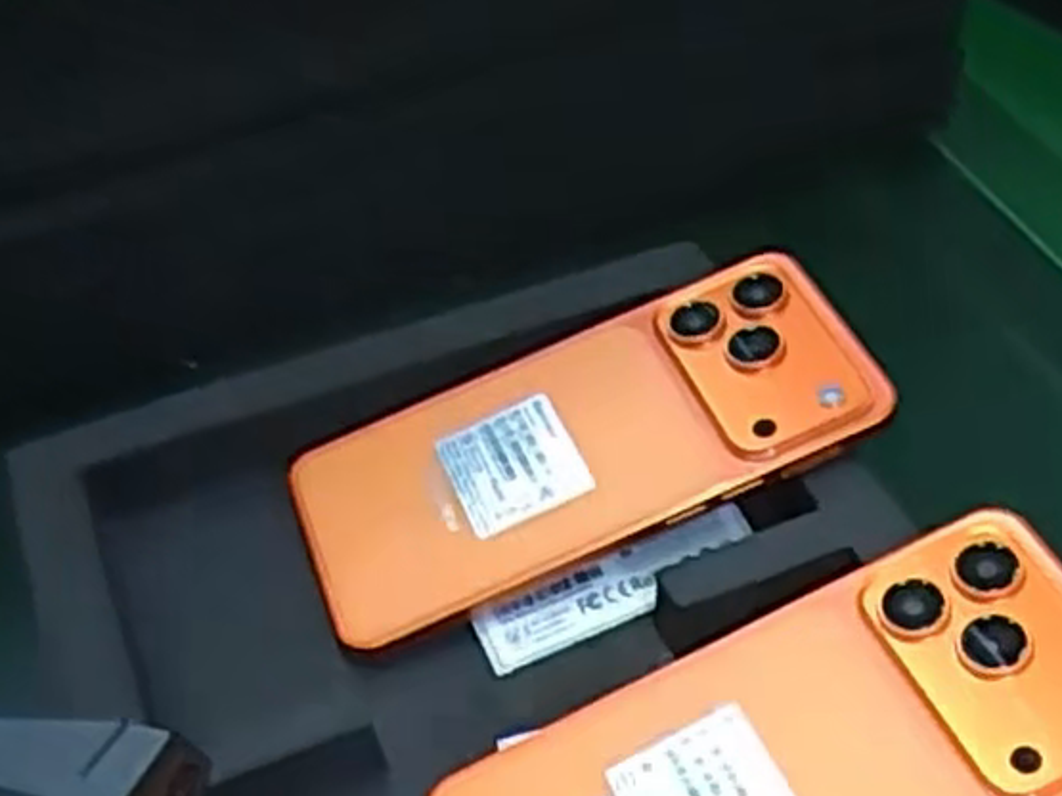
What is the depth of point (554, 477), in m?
0.369
